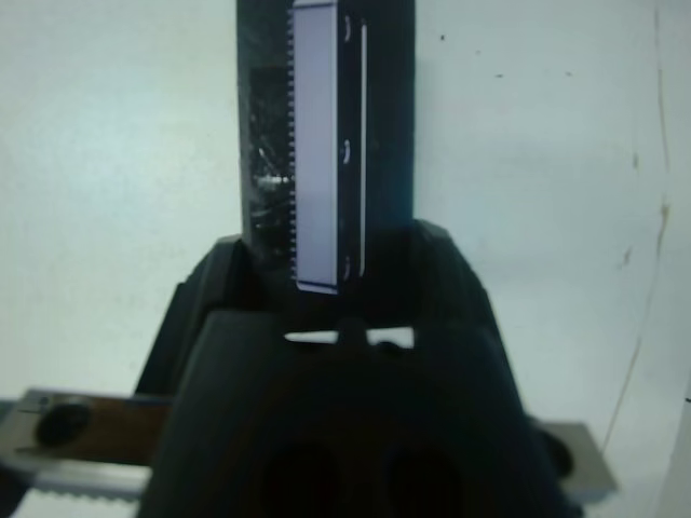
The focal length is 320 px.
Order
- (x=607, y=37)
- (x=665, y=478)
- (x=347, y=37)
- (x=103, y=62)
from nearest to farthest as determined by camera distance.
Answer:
(x=347, y=37) < (x=103, y=62) < (x=607, y=37) < (x=665, y=478)

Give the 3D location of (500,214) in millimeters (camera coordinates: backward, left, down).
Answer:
(-152, -83, -22)

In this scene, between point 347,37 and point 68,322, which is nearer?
point 347,37

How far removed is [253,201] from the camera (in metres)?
0.10

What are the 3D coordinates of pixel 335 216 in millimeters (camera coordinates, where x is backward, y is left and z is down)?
(-96, -3, -13)

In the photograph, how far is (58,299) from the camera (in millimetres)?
135

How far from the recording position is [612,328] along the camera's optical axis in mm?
168

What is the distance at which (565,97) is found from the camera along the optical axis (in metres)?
0.15

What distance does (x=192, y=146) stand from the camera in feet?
0.43

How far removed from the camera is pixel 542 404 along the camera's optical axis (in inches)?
6.65

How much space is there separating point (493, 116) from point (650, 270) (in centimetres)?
12.1

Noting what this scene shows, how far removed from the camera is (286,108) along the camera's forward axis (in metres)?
0.10

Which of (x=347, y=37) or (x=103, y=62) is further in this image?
(x=103, y=62)

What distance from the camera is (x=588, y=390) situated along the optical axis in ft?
0.56

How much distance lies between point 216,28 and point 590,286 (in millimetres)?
212

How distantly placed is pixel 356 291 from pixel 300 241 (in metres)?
0.02

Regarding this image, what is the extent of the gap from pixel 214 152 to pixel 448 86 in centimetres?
10.7

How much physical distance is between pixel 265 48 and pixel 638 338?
0.754 ft

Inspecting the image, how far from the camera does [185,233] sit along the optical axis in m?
0.14

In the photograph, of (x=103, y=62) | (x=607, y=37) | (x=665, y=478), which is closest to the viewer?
(x=103, y=62)

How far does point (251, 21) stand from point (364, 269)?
0.08 m

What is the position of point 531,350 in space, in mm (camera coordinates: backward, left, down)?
(-164, -106, 46)

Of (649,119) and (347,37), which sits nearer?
(347,37)
